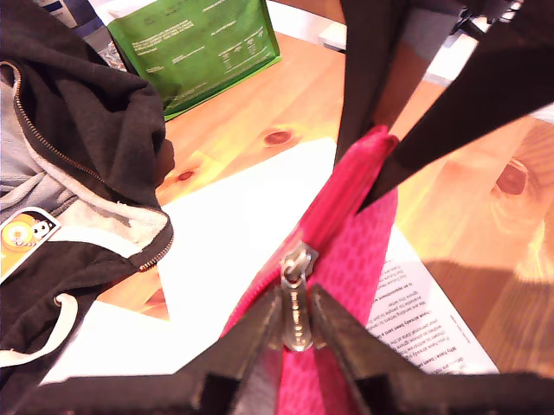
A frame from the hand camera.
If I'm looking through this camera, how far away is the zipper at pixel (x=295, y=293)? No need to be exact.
The zipper at pixel (x=295, y=293) lies at roughly 122 millimeters from the camera.
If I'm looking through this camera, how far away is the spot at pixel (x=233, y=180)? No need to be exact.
The spot at pixel (x=233, y=180) lies at roughly 406 millimeters from the camera.
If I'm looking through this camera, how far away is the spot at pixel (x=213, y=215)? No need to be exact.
The spot at pixel (x=213, y=215) lies at roughly 385 millimeters from the camera.
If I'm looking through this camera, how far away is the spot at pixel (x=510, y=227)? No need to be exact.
The spot at pixel (x=510, y=227) lies at roughly 332 millimeters from the camera.
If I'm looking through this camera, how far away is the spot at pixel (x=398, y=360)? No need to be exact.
The spot at pixel (x=398, y=360) lies at roughly 83 millimeters from the camera.
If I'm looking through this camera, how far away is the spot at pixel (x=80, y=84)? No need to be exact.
The spot at pixel (x=80, y=84) lies at roughly 374 millimeters from the camera.
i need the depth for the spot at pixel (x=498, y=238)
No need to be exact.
Looking through the camera, the spot at pixel (x=498, y=238) is about 328 millimeters away.
